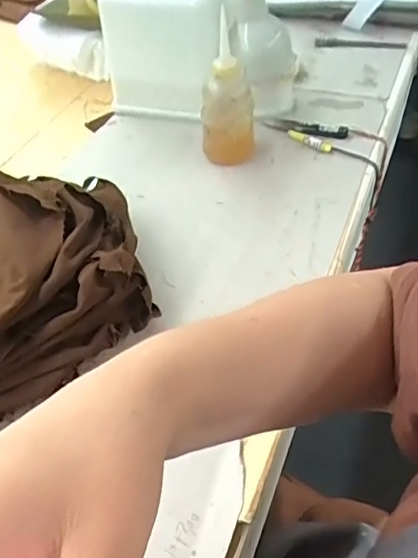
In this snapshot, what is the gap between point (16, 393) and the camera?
453 millimetres

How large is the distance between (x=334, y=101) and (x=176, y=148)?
0.258m

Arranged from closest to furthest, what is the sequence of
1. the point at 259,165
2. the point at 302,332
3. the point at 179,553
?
the point at 302,332 → the point at 179,553 → the point at 259,165

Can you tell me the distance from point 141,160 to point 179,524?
0.466 meters

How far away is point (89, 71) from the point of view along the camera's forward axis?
0.864 meters

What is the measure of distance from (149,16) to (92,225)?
0.417 metres

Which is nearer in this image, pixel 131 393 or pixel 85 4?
pixel 131 393

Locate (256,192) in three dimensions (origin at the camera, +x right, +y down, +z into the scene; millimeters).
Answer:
(55, -99, 651)

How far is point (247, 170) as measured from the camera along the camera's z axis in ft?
2.273

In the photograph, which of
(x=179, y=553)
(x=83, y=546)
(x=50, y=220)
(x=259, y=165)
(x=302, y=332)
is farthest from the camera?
(x=259, y=165)

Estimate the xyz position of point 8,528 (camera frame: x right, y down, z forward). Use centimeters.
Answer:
(-5.3, 6.6, 14.5)

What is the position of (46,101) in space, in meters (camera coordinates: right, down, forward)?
(-0.232, -0.253, 0.803)

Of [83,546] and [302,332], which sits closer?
[83,546]

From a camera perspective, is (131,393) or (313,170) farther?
(313,170)

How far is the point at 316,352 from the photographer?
0.290m

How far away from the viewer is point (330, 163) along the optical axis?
2.305ft

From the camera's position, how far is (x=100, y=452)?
0.169 metres

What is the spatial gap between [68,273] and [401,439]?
298mm

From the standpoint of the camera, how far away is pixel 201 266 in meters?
0.570

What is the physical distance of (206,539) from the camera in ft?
1.250

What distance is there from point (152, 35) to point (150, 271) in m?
0.446

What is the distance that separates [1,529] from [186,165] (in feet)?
1.929

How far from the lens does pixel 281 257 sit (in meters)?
0.586
